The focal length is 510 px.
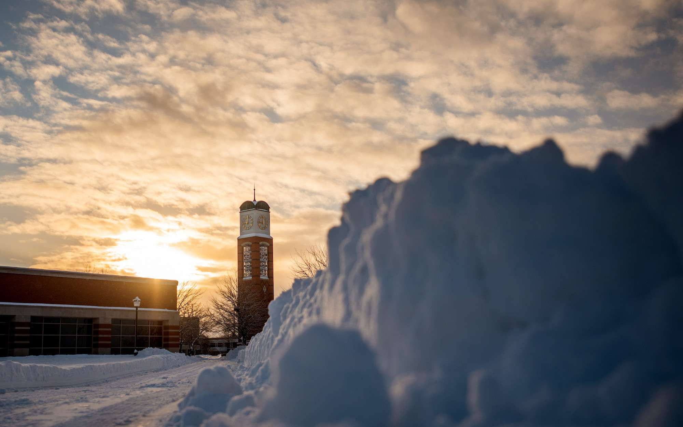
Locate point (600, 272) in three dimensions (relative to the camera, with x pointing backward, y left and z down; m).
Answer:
(-3.98, -2.00, 0.45)

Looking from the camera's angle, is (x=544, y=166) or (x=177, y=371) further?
(x=177, y=371)

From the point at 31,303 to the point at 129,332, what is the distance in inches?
323

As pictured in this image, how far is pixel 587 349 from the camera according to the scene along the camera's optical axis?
3.71 m

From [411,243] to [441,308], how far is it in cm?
86

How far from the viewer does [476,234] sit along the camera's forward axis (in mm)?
4602

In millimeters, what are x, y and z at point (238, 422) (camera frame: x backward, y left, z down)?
(-6020, 1211, 2445)

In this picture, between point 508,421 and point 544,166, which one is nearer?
point 508,421

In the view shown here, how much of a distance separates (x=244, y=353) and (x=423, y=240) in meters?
29.0

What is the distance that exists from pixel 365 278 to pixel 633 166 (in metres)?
3.05

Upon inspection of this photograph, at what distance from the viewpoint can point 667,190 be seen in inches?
148

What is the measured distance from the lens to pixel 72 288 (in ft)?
131

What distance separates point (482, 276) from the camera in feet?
14.7

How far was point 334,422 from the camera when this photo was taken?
467 cm

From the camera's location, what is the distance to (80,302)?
1575 inches

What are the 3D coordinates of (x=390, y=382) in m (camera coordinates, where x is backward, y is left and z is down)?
(-4.73, -0.45, 1.55)

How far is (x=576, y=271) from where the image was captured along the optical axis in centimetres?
405

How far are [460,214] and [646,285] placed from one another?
1595 mm

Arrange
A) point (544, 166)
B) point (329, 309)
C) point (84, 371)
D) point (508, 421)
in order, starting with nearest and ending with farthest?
point (508, 421) < point (544, 166) < point (329, 309) < point (84, 371)

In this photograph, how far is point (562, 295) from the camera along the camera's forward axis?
13.3 ft

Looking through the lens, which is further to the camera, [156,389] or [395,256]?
[156,389]

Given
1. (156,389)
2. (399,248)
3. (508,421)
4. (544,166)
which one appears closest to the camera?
(508,421)

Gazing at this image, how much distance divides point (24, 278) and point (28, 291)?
3.36 feet
